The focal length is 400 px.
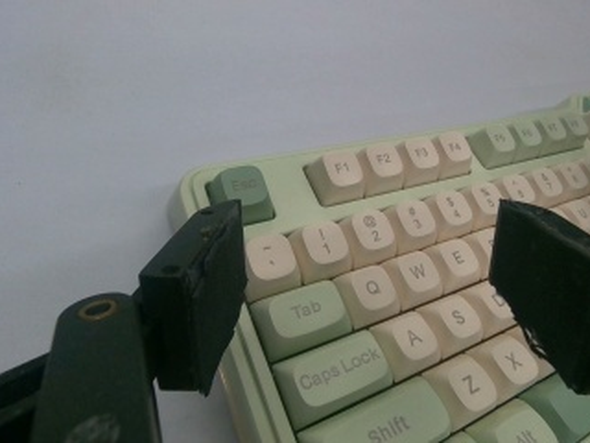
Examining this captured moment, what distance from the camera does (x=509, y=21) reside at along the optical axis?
359mm

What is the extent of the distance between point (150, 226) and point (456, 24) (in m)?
0.307

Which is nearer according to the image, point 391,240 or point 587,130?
point 391,240

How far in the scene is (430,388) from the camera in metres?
0.111

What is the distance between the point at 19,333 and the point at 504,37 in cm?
38.8

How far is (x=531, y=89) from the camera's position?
0.289m

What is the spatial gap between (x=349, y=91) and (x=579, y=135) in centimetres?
12.9

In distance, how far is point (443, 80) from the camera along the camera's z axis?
0.273m

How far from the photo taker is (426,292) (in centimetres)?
13.1

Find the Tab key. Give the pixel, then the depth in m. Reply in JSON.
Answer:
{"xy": [306, 311], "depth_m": 0.117}

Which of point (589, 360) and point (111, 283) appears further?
point (111, 283)

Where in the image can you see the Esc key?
(240, 191)

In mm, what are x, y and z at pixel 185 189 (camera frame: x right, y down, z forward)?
(-38, -11, 142)

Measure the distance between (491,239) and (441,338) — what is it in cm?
4.9

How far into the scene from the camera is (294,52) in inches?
10.15

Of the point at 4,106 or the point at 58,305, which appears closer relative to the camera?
the point at 58,305

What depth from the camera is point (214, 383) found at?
0.134 meters

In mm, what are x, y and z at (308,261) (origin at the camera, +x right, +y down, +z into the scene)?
(5, 12, 126)

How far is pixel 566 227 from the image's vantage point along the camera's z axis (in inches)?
3.08
